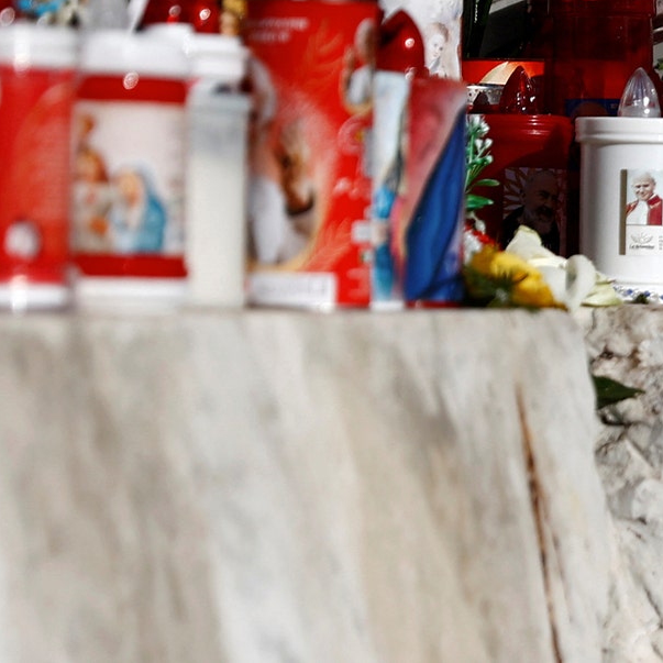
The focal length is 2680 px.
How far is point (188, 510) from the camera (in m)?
1.335
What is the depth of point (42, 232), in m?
1.343
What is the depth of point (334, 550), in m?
1.409
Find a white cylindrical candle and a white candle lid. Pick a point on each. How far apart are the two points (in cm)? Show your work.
White cylindrical candle: at (217, 198), depth ≈ 142.6 cm
White candle lid: at (639, 130), depth ≈ 179.1 cm
Offset in the image plane ≈ 23.0 cm
Depth offset = 179.1 − 142.6 = 36.5 cm
Distance = √(offset in the image plane² + depth offset²) = √(23.0² + 36.5²) = 43.1 cm
